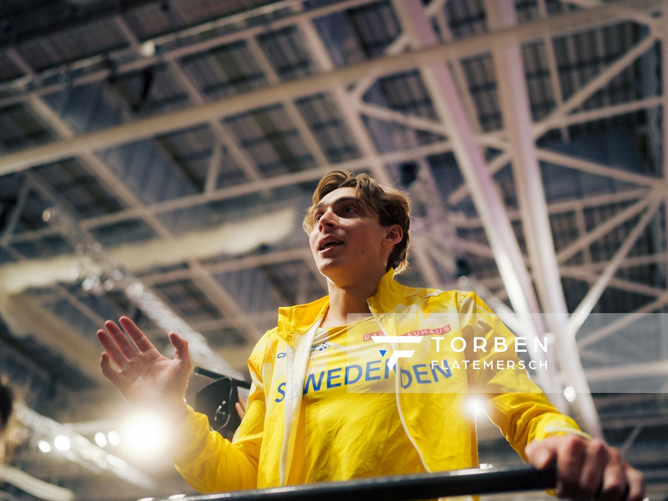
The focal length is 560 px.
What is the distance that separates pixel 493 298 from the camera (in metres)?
9.19

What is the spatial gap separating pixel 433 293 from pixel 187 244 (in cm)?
809

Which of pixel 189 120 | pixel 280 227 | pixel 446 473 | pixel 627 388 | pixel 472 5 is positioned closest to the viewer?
pixel 446 473

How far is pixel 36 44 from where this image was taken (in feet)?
25.0

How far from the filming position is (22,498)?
17687mm

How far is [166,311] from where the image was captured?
10640 mm

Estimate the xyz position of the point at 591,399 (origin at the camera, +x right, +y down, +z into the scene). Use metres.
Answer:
(5.01, 2.90, 10.80)

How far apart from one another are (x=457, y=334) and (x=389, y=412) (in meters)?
0.29

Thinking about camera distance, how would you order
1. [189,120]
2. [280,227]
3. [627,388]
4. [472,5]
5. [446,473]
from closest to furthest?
[446,473], [189,120], [472,5], [280,227], [627,388]

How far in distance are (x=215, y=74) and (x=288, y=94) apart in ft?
11.3

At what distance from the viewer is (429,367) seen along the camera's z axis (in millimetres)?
1475

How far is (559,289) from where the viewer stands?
7629mm

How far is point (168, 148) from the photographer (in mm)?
9584

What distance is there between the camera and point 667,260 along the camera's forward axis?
353 inches

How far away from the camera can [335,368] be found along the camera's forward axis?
1550 mm

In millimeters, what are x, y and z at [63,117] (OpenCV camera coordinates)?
(-3887, -1920, 8172)

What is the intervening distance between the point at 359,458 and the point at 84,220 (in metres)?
10.0

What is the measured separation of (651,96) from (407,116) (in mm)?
3288

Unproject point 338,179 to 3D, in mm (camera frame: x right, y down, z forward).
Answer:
(16, -257, 2029)

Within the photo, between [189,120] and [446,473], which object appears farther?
[189,120]

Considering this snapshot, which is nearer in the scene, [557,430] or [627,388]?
[557,430]

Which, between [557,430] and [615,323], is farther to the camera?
[615,323]

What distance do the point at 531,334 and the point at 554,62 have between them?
371 cm
